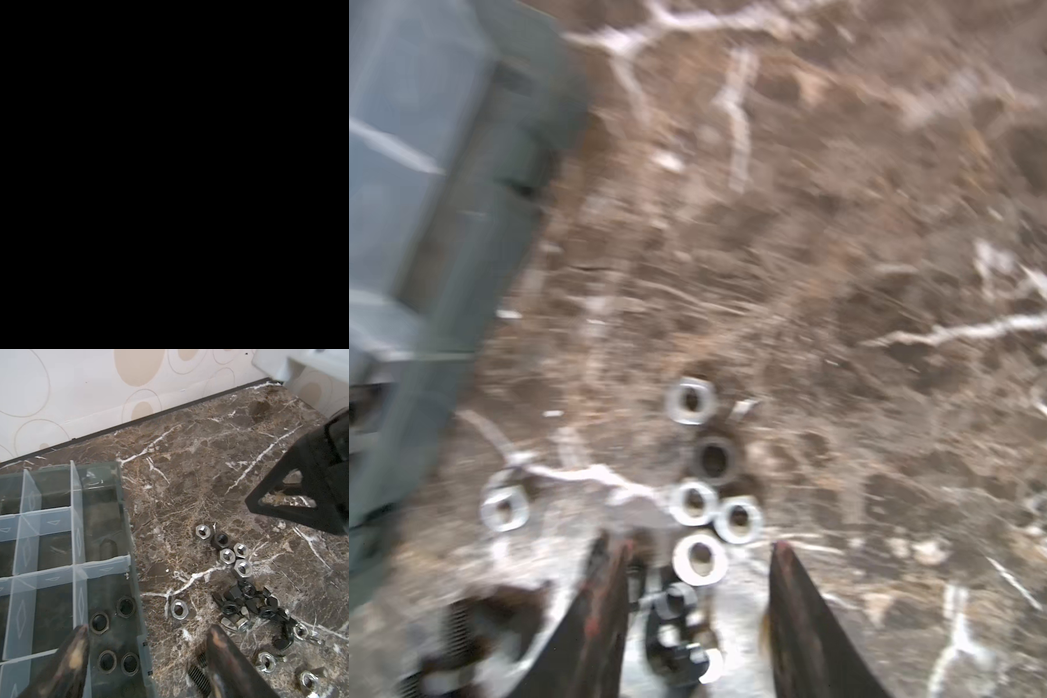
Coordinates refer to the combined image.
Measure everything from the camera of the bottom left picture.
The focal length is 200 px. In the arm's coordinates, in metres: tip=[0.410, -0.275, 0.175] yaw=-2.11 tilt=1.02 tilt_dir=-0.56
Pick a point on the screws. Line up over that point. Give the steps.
Screws: pixel (198, 675)
Where the gripper would land: (142, 644)
Offset right in the picture: about 0.064 m
Offset up in the picture: about -0.027 m
Picture right, in the arm's axes = (cos(yaw), sin(yaw)) = (cos(-2.11), sin(-2.11)) = (-0.513, -0.858)
Picture up, in the arm's axes = (-sin(yaw), cos(yaw)) = (0.858, -0.513)
Move = offset right * picture right + offset up * picture up = 0.064 * (-0.513, -0.858) + (-0.027) * (0.858, -0.513) = (-0.056, -0.041) m
New position = tip + move = (0.410, -0.275) + (-0.056, -0.041) = (0.354, -0.316) m
Length of the move = sqrt((-0.056)^2 + (-0.041)^2) = 0.069 m
Lined up before moving (within 0.02 m)? 0.069 >= 0.02, so no
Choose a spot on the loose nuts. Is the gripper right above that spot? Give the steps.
Loose nuts: pixel (227, 554)
Where the gripper would land: (142, 644)
Offset right in the picture: about 0.122 m
Offset up in the picture: about 0.107 m
Picture right, in the arm's axes = (cos(yaw), sin(yaw)) = (cos(-2.11), sin(-2.11)) = (-0.513, -0.858)
Picture up, in the arm's axes = (-sin(yaw), cos(yaw)) = (0.858, -0.513)
Move = offset right * picture right + offset up * picture up = 0.122 * (-0.513, -0.858) + 0.107 * (0.858, -0.513) = (0.029, -0.160) m
New position = tip + move = (0.410, -0.275) + (0.029, -0.160) = (0.439, -0.435) m
Length of the move = sqrt(0.029^2 + (-0.160)^2) = 0.163 m
Lined up (within 0.02 m)? 0.163 >= 0.02, so no
